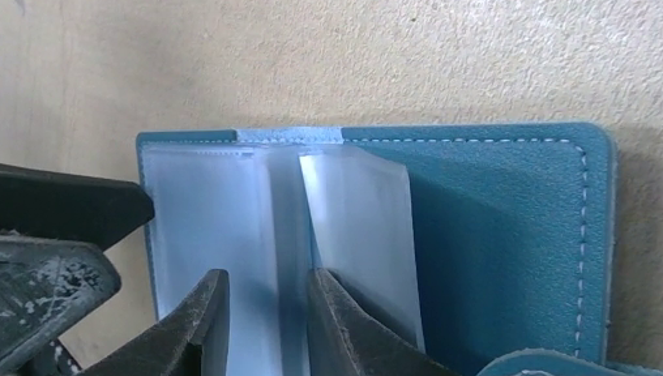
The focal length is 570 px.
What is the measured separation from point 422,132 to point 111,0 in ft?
0.464

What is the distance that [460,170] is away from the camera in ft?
0.381

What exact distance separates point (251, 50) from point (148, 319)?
0.412ft

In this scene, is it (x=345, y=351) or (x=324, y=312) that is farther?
(x=324, y=312)

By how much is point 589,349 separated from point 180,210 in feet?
0.378

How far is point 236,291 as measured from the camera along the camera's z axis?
0.508ft

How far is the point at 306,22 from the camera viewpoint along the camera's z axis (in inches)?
5.65

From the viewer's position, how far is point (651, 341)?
0.102m

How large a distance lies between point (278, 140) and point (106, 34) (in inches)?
4.04

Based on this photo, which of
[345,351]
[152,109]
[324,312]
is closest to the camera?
[345,351]

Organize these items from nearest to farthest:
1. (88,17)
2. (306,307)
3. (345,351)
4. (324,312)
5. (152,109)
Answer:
(345,351) → (324,312) → (306,307) → (152,109) → (88,17)

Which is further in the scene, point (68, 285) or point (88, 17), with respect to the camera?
point (88, 17)

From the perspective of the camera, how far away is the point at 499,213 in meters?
0.112

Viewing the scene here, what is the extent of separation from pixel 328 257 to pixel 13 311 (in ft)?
0.240

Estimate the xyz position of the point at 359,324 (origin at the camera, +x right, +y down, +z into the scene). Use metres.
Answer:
(0.005, 0.025, 0.103)

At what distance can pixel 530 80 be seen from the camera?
110 mm

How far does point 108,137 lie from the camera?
0.222m

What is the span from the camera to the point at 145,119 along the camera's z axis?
201 mm

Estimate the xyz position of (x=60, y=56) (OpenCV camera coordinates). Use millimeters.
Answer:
(-119, -57, 240)

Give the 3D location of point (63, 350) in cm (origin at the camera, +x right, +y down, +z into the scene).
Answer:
(-14.8, 8.9, 29.3)

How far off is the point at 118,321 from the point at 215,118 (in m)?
0.124

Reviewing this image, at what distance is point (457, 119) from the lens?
12.1cm
